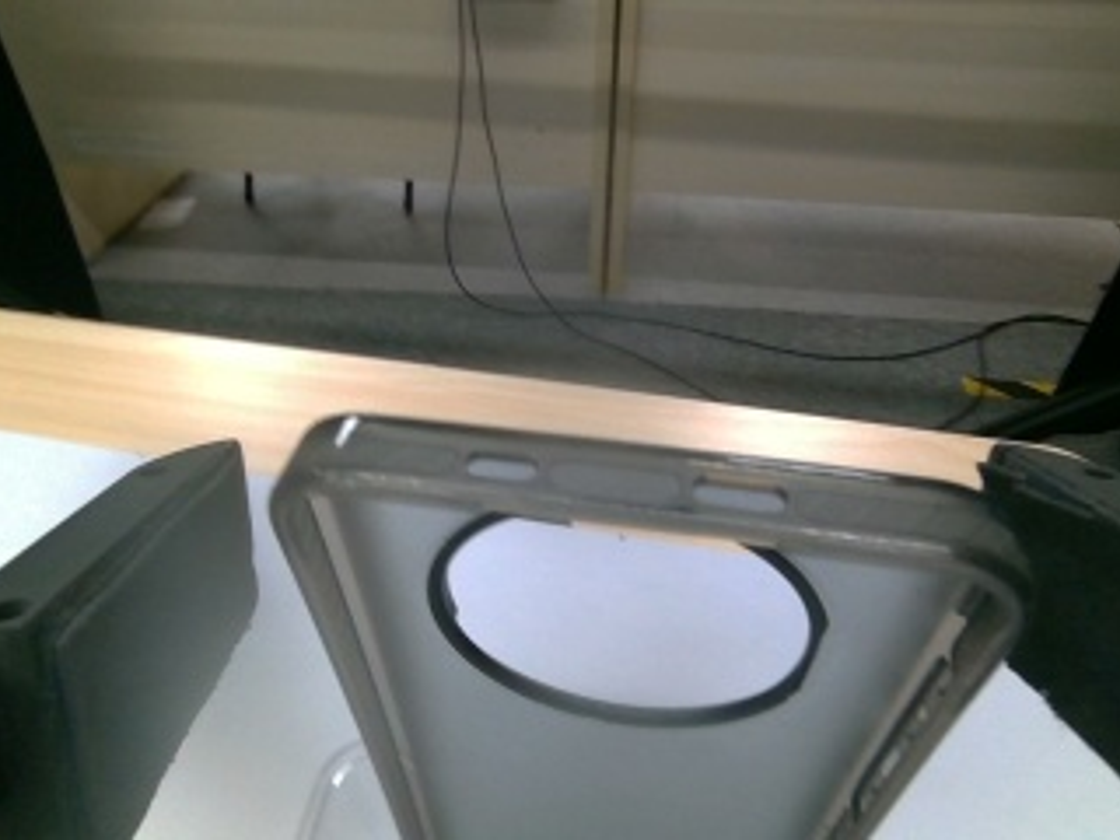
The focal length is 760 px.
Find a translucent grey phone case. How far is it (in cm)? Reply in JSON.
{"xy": [694, 761], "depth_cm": 12.4}
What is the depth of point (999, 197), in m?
1.288
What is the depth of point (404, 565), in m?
0.092
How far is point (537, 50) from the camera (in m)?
1.238
